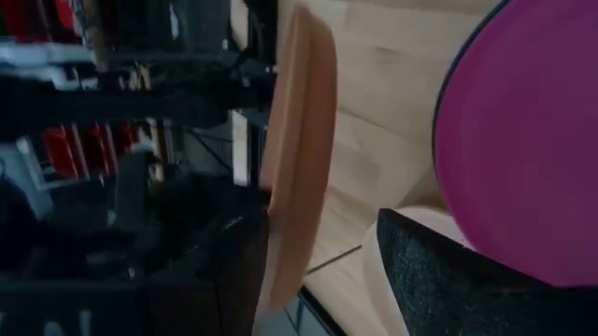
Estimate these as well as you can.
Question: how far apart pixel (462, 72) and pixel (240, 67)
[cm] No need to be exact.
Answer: ~47 cm

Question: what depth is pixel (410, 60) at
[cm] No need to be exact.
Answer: The depth is 33 cm.

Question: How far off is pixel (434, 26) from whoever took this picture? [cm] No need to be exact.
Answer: The depth is 30 cm.

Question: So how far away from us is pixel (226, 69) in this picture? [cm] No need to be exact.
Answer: Approximately 56 cm.

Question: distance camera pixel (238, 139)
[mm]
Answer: Around 717 mm.

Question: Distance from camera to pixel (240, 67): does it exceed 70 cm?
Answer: no

